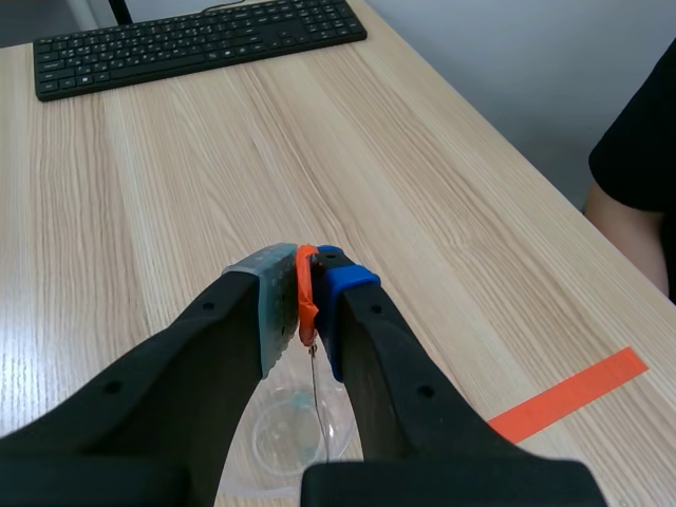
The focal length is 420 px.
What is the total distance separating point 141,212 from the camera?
38.6 cm

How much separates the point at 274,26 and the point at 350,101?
0.18 metres

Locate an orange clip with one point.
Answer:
[307, 288]

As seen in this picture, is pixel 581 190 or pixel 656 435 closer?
pixel 656 435

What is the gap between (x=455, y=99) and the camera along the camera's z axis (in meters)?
0.50

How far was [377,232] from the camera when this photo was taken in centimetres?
37.9

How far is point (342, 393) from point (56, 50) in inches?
21.55

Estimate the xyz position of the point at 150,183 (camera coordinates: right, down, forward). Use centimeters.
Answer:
(-19.2, -6.7, 40.7)

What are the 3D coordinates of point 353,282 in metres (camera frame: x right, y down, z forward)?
(0.002, 0.008, 0.102)

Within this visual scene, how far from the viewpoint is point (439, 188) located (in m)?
0.41

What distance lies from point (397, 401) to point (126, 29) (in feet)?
2.11

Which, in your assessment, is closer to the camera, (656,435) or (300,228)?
(656,435)

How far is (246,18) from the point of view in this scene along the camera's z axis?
56.4 centimetres

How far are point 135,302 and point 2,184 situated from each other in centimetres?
21.2

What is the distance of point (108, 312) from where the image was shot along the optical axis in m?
0.33

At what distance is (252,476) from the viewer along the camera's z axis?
0.26 m

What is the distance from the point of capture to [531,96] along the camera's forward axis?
71.0 cm

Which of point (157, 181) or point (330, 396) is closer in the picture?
point (330, 396)
